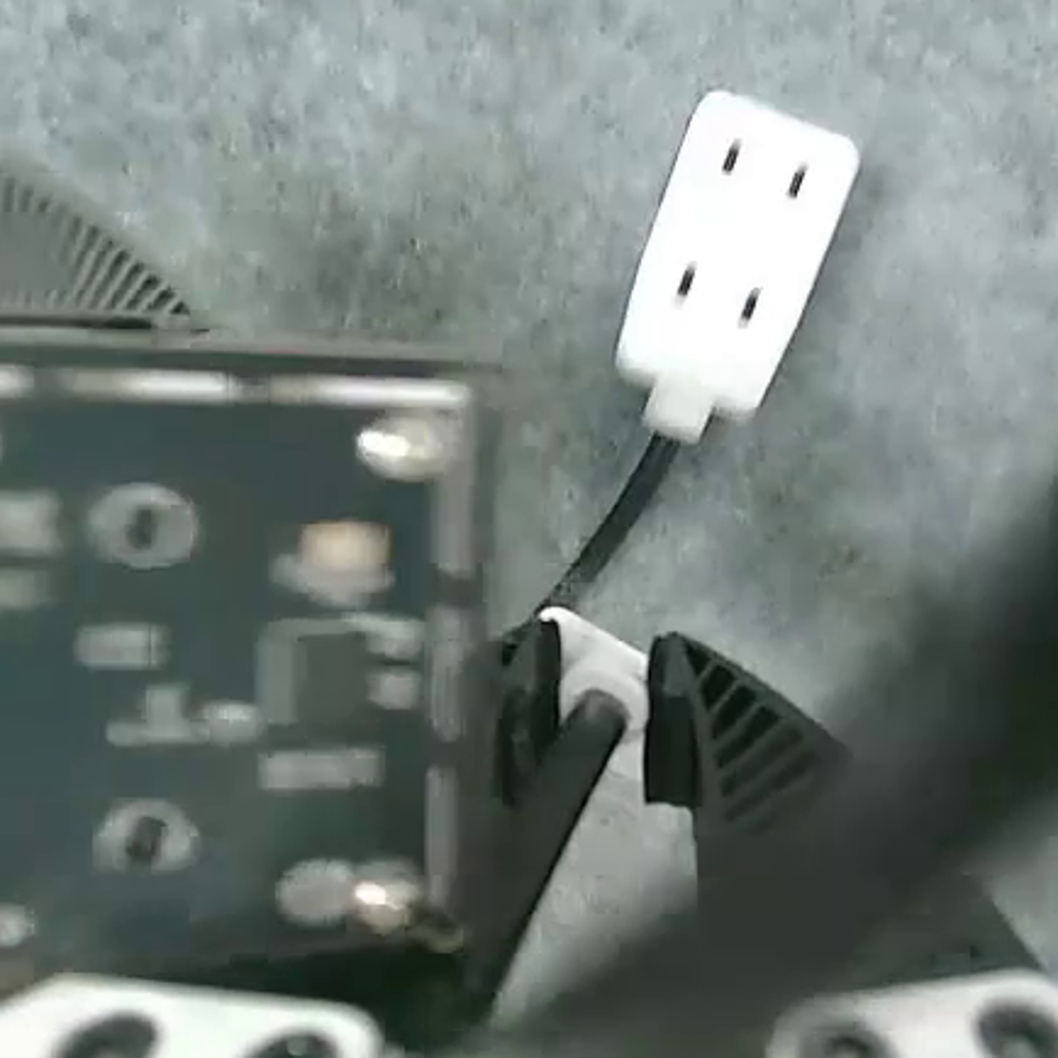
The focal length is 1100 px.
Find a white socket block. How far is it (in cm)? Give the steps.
Location: (737, 266)
Opposite edges: (661, 433), (786, 116)
Size in the image = √((786 − 661)² + (433 − 116)²) = 341 px
Real size ≈ 5.9 cm
Depth = focal length × real size / size in the image = 1100 × 5.9 / 341 = 19.0 cm
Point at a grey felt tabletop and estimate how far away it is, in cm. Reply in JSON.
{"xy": [1049, 120], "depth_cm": 21.1}
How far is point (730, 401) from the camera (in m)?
0.194
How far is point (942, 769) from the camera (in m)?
0.216
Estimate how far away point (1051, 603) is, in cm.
21.7
